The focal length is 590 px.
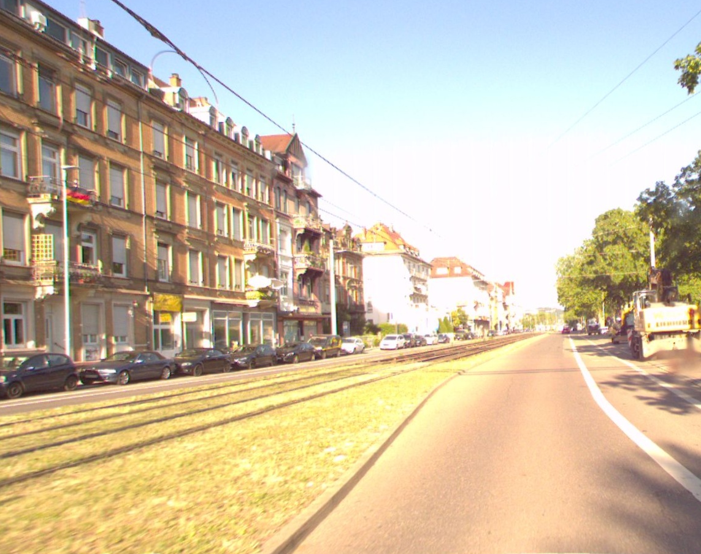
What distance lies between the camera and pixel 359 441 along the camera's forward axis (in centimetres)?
796

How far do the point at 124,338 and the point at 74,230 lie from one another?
607cm

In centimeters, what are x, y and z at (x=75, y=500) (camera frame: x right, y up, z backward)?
(-225, -194, -602)

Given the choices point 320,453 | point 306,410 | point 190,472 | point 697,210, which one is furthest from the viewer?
point 697,210

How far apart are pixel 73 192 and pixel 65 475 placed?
27520 millimetres

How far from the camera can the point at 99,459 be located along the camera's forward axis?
8371 mm

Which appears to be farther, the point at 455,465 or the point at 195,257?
the point at 195,257

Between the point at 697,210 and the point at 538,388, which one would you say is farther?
the point at 697,210

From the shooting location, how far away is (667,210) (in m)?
28.2

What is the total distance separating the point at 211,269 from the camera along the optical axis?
44502 millimetres

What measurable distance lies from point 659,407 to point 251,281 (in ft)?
129

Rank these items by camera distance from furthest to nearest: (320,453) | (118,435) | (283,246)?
(283,246) > (118,435) > (320,453)

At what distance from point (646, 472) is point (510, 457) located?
1717mm

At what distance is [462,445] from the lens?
7904 millimetres

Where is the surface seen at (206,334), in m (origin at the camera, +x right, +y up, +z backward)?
(-8.50, -3.79, -43.10)

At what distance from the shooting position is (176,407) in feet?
47.5

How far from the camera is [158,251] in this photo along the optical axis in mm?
39875

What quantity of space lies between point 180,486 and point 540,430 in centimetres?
500

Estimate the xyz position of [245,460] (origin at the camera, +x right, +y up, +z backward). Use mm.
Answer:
(-1063, -2020, -7138)

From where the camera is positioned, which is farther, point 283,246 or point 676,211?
point 283,246

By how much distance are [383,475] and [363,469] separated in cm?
25

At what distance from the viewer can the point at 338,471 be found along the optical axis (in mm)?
6240

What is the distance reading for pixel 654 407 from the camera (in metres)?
10.3
